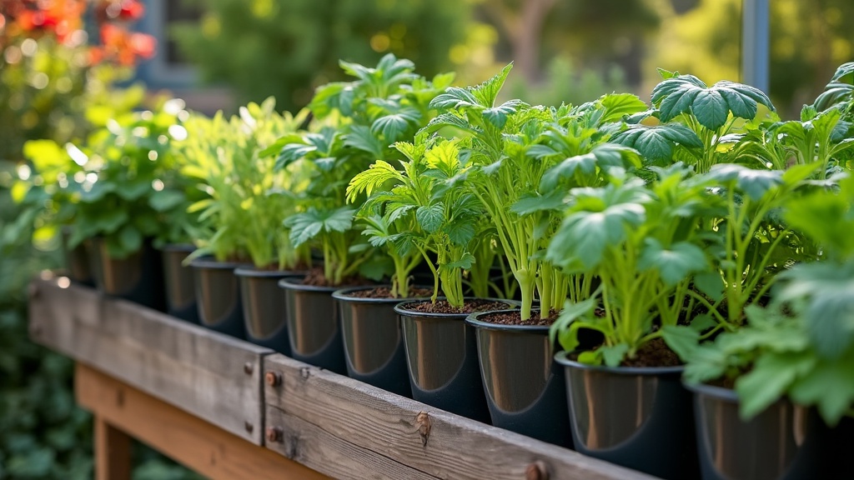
How far away from the viewer does the potted seedling at column 525, row 232 sit?
(a) 1.6 m
(b) 2.8 m
(a) 1.6 m
Depth-wise, how much farther is the weathered wooden plank at column 154, row 353 than the wooden beam at column 404, row 433?
(a) 2.4 m
(b) 0.3 m
(c) 0.6 m
(d) 1.2 m
(c) 0.6 m
Estimate how far from the lens the potted herb plant at column 326, row 195 is.
(a) 1.0 m
(b) 6.8 m
(c) 3.5 m
(d) 1.9 m
(d) 1.9 m
How far away does the dark nursery pot at column 522, row 380 sit from the point where this was shot?
(a) 1.5 m
(b) 3.0 m
(c) 2.1 m
(d) 4.3 m
(a) 1.5 m
Distance of the point at column 707, row 394 from the lens?
(a) 1.3 m
(b) 5.6 m
(c) 0.6 m
(d) 2.7 m
(a) 1.3 m
